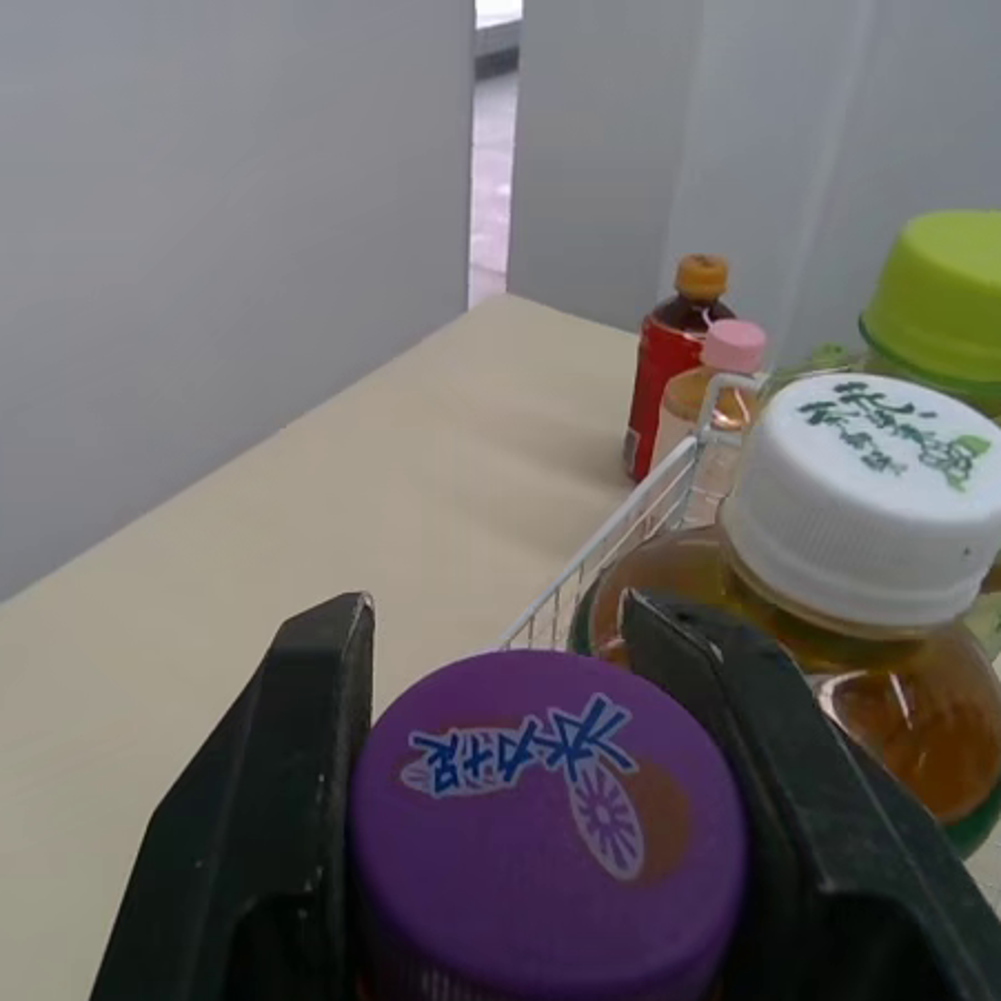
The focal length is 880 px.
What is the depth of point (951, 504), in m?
0.09
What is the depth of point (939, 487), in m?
0.09
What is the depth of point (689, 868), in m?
0.06
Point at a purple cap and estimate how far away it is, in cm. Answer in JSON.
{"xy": [547, 822], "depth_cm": 6.4}
